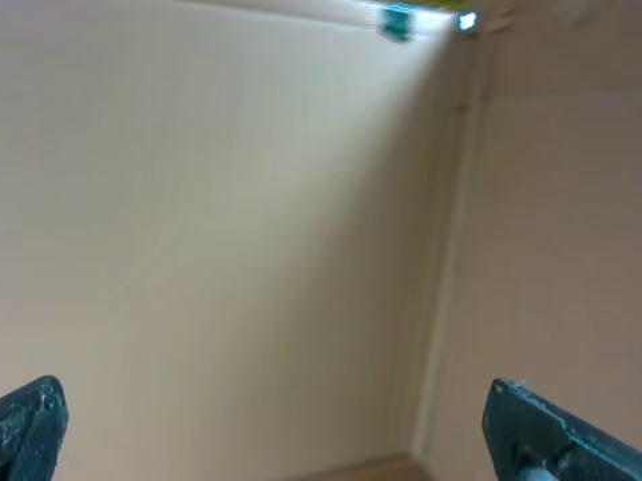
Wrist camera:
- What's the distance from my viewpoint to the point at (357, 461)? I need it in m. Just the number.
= 0.811
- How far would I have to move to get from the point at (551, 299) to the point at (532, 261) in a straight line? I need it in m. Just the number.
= 0.054
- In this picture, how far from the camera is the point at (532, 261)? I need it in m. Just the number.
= 0.604
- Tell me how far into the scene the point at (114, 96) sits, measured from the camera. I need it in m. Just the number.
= 0.506
